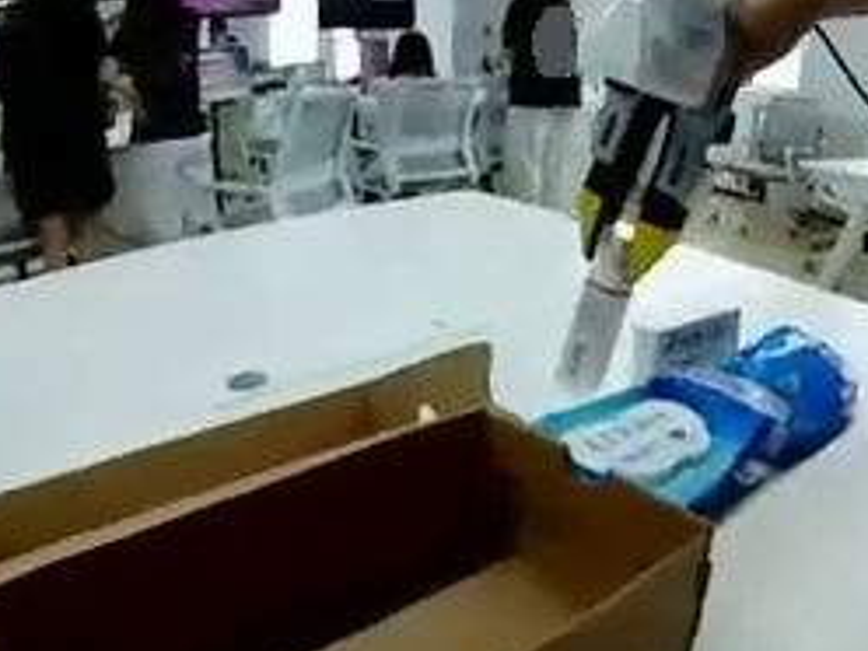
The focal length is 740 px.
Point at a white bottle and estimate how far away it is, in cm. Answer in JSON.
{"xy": [596, 323], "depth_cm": 49.5}
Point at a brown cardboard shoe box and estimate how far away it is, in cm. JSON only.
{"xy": [355, 614], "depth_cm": 37.0}
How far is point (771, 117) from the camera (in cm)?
447.4
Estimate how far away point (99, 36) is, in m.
2.10
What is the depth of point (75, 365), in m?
0.64
